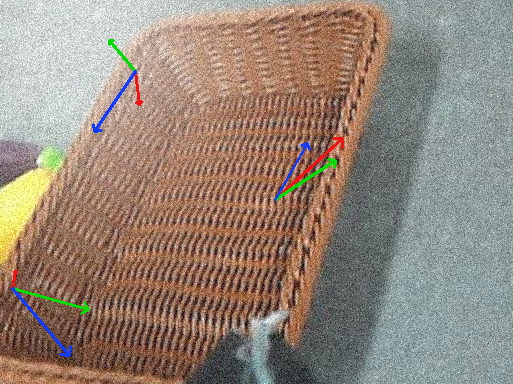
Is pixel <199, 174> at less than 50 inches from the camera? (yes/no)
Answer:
yes
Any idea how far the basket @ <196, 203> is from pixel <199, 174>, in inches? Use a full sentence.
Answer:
The actual distance between the basket @ <196, 203> and pixel <199, 174> is close to 1.0 inches.
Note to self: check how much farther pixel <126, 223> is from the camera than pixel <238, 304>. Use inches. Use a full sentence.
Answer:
The distance from the camera to pixel <126, 223> minus the distance to pixel <238, 304> comes out to 2.9 inches.
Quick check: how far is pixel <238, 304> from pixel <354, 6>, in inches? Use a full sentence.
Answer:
A string stretched from pixel <238, 304> to pixel <354, 6> would measure 8.0 inches.
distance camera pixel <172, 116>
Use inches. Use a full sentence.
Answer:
The camera sees pixel <172, 116> at a depth of 23.0 inches.
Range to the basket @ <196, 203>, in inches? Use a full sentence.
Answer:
Along the camera's viewing axis, the basket @ <196, 203> is 21.0 inches out.
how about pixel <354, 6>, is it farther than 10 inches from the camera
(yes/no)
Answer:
yes
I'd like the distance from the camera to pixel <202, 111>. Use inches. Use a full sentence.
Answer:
By my estimate, pixel <202, 111> is 23.4 inches from the camera.
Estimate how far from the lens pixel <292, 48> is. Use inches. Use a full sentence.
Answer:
The camera sees pixel <292, 48> at a depth of 21.6 inches.
